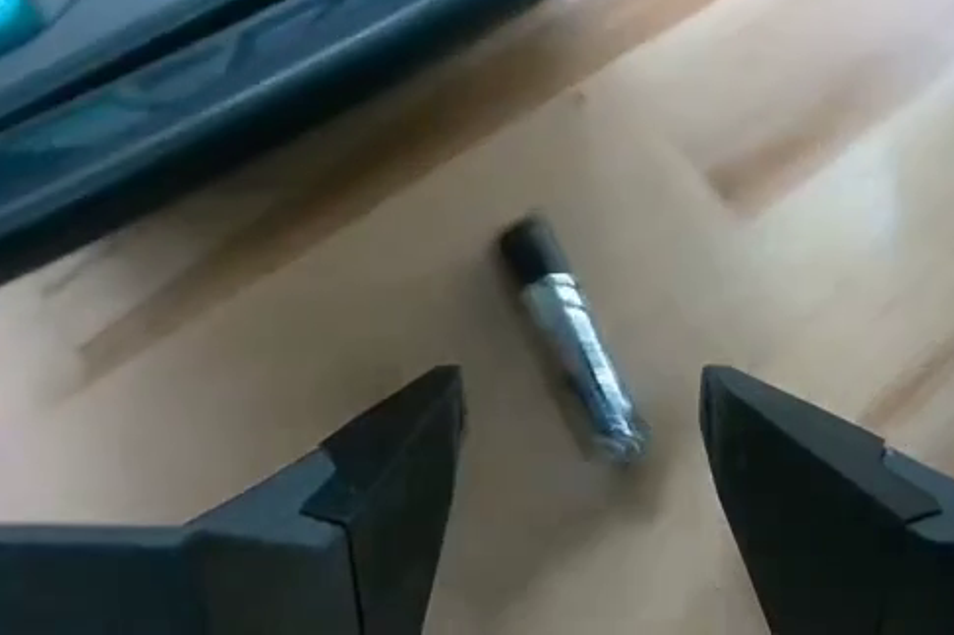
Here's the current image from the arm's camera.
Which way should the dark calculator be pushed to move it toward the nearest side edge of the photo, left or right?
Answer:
Left
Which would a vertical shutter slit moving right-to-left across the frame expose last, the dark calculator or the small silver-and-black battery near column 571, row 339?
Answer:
The dark calculator
